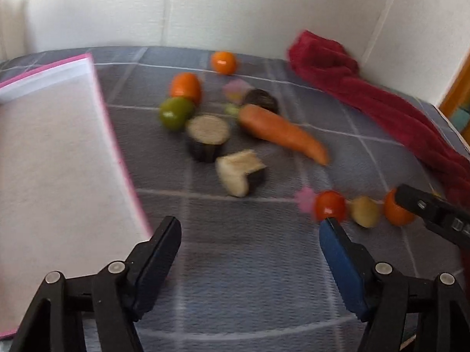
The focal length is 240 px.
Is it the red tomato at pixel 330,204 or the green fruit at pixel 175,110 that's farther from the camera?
green fruit

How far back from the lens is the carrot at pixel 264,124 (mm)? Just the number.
227

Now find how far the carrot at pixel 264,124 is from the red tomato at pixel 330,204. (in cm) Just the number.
9.8

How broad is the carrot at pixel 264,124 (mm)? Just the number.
25

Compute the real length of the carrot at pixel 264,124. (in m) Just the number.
0.096

